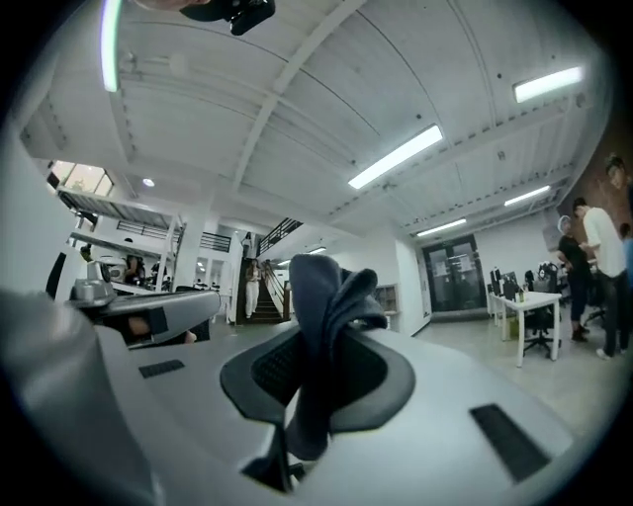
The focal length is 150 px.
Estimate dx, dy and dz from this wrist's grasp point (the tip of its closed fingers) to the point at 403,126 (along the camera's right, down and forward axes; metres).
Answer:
(0.933, -1.445, 1.194)

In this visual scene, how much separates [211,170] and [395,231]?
4.016m

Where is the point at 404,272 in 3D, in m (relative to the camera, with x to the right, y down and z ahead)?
(1.928, 0.606, 3.231)

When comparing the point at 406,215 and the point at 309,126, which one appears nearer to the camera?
the point at 309,126

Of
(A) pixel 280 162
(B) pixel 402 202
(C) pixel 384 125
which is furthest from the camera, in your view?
(B) pixel 402 202

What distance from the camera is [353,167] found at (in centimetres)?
200.1

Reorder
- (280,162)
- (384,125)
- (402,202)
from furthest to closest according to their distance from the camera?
(402,202), (280,162), (384,125)

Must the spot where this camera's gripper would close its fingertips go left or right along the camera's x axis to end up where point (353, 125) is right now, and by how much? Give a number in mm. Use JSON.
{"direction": "right", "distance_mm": 354}

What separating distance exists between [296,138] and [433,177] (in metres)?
2.268

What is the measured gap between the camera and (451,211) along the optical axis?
114.79 inches

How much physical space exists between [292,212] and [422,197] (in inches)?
103.20

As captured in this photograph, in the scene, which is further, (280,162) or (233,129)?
(280,162)

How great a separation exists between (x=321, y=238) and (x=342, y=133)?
3352mm

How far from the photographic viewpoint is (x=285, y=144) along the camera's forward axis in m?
1.632

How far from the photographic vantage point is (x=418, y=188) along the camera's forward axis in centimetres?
235.0

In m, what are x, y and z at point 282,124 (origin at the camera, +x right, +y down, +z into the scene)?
(-0.452, -1.384, 1.360)

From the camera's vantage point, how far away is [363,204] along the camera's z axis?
2.577 metres

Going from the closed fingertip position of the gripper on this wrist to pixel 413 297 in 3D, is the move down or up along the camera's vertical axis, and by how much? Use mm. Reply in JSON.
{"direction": "down", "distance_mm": 1240}

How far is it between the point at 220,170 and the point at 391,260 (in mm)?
3805

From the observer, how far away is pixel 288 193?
8.455ft

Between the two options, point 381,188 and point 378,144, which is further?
point 381,188

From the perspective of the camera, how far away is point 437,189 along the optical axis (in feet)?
7.548

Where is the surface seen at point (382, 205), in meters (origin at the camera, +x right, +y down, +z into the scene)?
(1.249, -0.873, 2.924)

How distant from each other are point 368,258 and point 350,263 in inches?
23.41

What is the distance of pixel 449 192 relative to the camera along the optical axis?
7.627 feet

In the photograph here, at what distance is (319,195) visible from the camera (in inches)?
103.93

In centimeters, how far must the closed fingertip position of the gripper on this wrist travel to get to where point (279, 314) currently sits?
473.9
